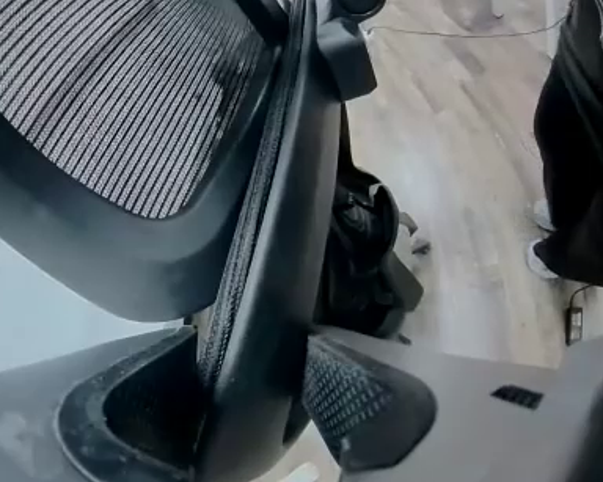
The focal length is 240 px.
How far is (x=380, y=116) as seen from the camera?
126.8cm

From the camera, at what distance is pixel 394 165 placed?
1153mm

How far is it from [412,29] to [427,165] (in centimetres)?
113.2

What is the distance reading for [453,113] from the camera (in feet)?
3.41

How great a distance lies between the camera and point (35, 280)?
69.2cm

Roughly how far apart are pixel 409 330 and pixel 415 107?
3.591ft

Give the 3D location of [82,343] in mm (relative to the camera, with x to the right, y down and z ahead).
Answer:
(-1060, 569, 846)

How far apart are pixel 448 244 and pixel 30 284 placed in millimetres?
1871

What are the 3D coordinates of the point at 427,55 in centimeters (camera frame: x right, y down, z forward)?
(83.5, -107.6, 117.4)

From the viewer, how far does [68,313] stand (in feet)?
2.69

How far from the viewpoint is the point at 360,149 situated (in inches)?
50.54

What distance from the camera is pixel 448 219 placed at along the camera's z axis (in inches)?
38.04

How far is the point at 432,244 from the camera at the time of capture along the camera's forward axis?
976mm

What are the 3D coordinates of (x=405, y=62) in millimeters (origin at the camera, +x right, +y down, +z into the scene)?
(716, -1081, 1251)

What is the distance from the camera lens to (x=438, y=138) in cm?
105.9
